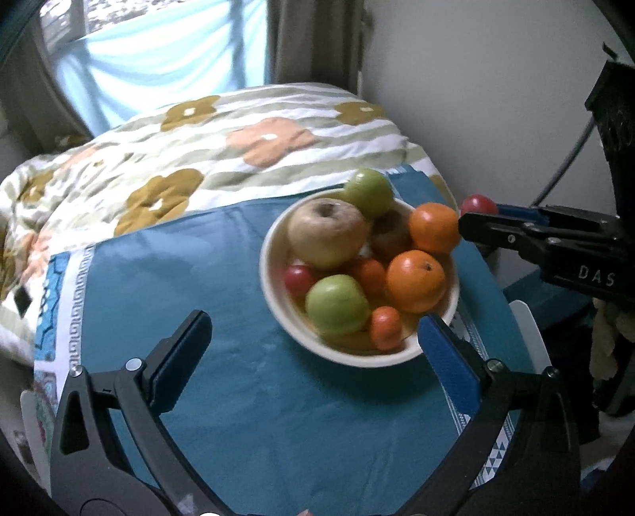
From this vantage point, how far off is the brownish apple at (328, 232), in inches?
Around 7.9 in.
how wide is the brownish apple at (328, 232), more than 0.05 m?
yep
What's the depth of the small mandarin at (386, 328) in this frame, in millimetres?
The depth is 179 mm.
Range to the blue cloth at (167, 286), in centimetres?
I'd say 22.6 cm.
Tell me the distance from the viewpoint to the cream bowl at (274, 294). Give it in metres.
Roughly 0.201 m from the viewpoint.
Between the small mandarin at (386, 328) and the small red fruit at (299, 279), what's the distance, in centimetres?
The distance is about 8.5 cm.
